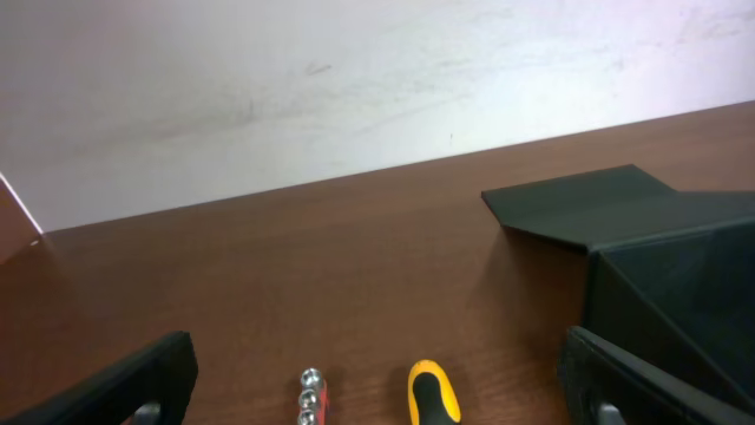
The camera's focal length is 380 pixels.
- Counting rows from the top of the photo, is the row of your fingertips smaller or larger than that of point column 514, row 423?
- The row number is smaller for the fingertips.
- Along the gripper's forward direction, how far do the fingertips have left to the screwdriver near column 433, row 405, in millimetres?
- 85 millimetres more.
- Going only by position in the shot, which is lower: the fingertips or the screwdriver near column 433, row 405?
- The screwdriver near column 433, row 405 is lower in the shot.
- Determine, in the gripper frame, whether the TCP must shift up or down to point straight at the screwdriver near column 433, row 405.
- You'd move down.
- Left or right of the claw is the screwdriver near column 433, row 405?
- That's right.
